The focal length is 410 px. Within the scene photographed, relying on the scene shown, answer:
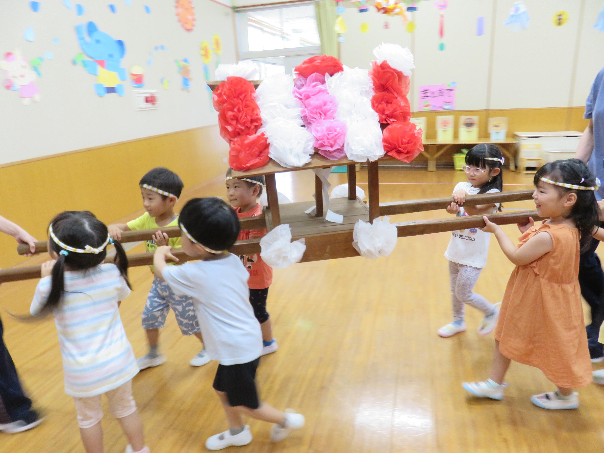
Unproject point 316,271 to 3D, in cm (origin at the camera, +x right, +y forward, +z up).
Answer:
(12, 332, -36)

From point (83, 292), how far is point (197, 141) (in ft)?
17.5

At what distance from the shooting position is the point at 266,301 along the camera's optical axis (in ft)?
9.18

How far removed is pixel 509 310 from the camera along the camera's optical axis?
5.64 ft

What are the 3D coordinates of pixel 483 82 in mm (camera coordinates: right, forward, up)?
(3104, 7078, 2465)

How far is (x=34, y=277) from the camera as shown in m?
1.53

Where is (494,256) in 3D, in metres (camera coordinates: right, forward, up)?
(1.58, 3.40, -0.25)

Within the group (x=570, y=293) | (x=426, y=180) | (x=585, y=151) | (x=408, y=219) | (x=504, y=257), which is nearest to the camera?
(x=570, y=293)

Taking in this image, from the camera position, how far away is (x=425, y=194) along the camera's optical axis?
18.0 ft

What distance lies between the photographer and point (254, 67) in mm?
1500

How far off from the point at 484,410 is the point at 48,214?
3820mm

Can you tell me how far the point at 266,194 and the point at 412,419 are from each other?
1132mm

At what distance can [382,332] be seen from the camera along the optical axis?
2.40m

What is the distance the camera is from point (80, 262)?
1.36 meters

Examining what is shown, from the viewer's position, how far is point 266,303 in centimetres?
252

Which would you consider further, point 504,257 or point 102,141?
point 102,141

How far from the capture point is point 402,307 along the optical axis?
2.67 metres

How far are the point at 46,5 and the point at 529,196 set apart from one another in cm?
421

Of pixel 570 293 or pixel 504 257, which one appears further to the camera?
pixel 504 257

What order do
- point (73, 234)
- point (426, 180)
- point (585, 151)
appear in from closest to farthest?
1. point (73, 234)
2. point (585, 151)
3. point (426, 180)

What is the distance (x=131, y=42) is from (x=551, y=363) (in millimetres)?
5120

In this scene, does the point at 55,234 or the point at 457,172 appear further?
the point at 457,172

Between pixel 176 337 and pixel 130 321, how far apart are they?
0.41 metres
